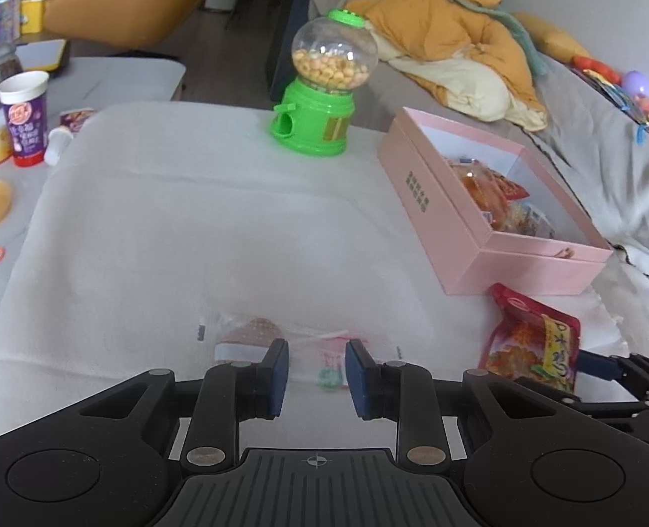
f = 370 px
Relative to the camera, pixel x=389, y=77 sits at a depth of 38.9 in.
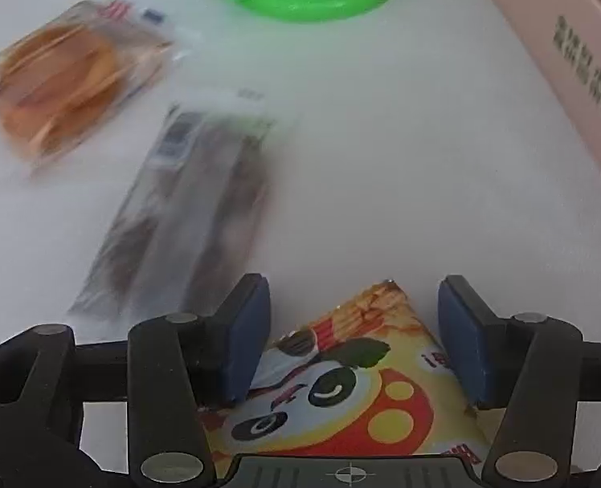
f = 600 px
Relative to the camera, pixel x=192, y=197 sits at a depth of 7.2 in.
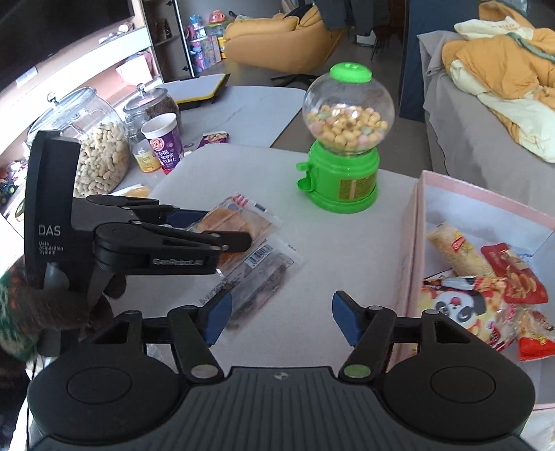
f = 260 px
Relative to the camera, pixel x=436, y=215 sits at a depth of 9.2 in.
